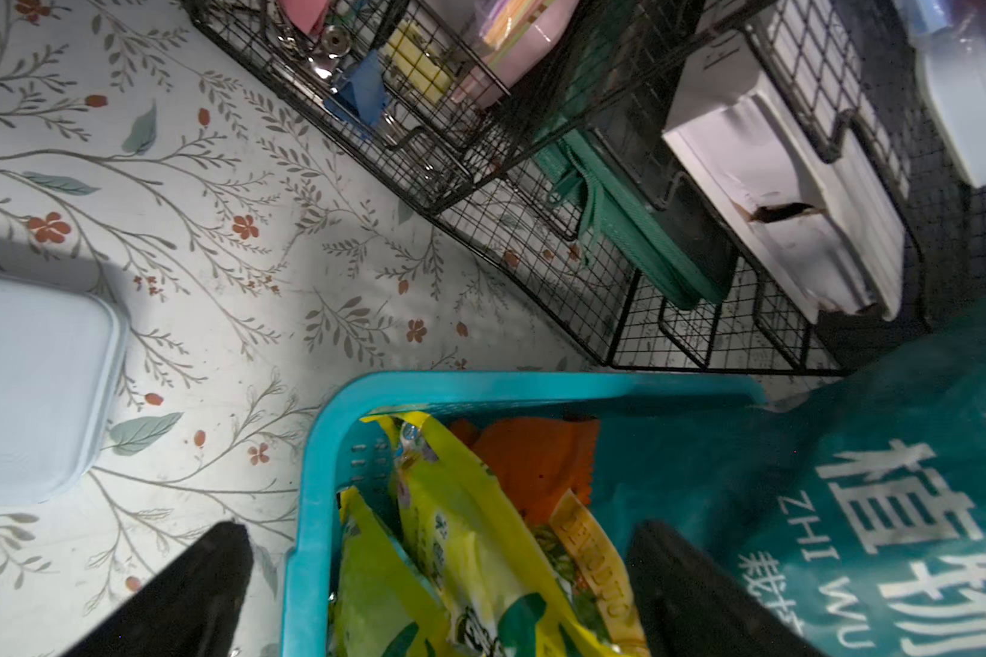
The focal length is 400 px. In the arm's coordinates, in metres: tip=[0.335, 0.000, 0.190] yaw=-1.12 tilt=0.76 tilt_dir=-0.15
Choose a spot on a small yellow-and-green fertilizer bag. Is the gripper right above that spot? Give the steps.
Small yellow-and-green fertilizer bag: at (468, 541)
Spot straight below the gripper: (299, 435)
Offset right in the image: about 0.044 m
Offset up in the image: about -0.026 m
Image right, in the arm's axes = (cos(yaw), sin(yaw)) = (cos(-1.12), sin(-1.12)) = (0.436, -0.900)
Image up, in the arm's axes = (-sin(yaw), cos(yaw)) = (0.900, 0.436)
Move = offset right * image right + offset up * image up = 0.044 * (0.436, -0.900) + (-0.026) * (0.900, 0.436) = (-0.004, -0.051) m
New position = tip + move = (0.335, 0.000) + (-0.004, -0.051) = (0.331, -0.051) m
Length of the move = sqrt((-0.004)^2 + (-0.051)^2) = 0.051 m
Lined up (within 0.02 m)? 0.051 >= 0.02, so no
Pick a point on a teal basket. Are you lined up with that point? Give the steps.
Teal basket: at (360, 468)
Spot straight below the gripper: (299, 435)
Offset right in the image: about 0.039 m
Offset up in the image: about -0.022 m
Image right, in the arm's axes = (cos(yaw), sin(yaw)) = (cos(-1.12), sin(-1.12)) = (0.436, -0.900)
Image up, in the arm's axes = (-sin(yaw), cos(yaw)) = (0.900, 0.436)
Move = offset right * image right + offset up * image up = 0.039 * (0.436, -0.900) + (-0.022) * (0.900, 0.436) = (-0.003, -0.045) m
New position = tip + move = (0.335, 0.000) + (-0.003, -0.045) = (0.332, -0.045) m
Length of the move = sqrt((-0.003)^2 + (-0.045)^2) = 0.045 m
Lined up (within 0.02 m)? 0.045 >= 0.02, so no
